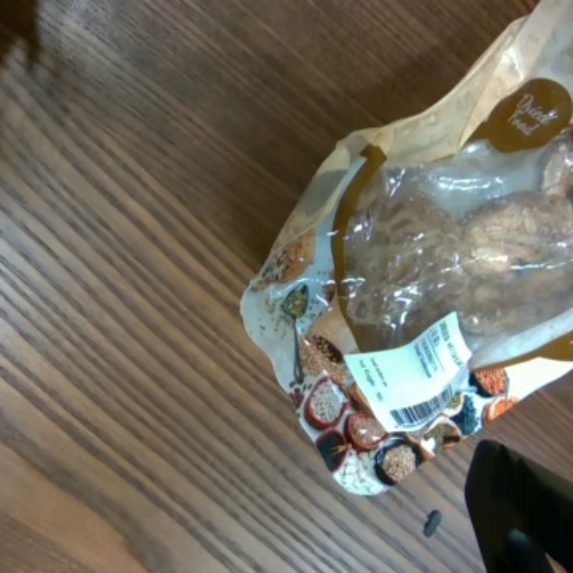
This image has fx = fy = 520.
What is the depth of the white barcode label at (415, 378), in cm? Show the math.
Actual size: about 3.8 cm
Opposite edges: (367, 397), (470, 357)
Size in the image = sqrt((470 - 367)^2 + (397 - 357)^2) = 110 px
Depth = focal length * actual size / size in the image = 520 * 3.8 / 110 = 18.0 cm
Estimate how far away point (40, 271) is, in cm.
19.2
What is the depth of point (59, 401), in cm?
20.7
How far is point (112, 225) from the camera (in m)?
0.19
